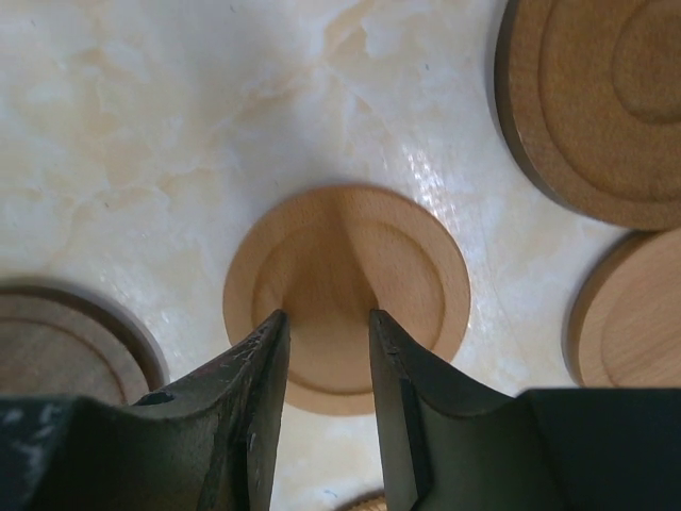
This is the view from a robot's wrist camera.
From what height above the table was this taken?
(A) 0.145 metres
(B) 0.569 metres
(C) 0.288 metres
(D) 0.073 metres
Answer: (A)
